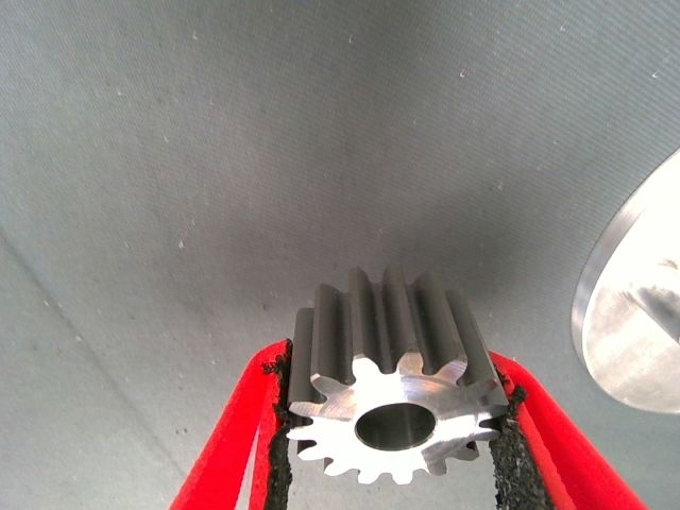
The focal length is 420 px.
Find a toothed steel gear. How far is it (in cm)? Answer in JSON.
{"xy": [395, 392], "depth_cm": 7.4}
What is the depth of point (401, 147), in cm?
10.6
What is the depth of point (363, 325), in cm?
7.5
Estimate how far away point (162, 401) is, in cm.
14.9
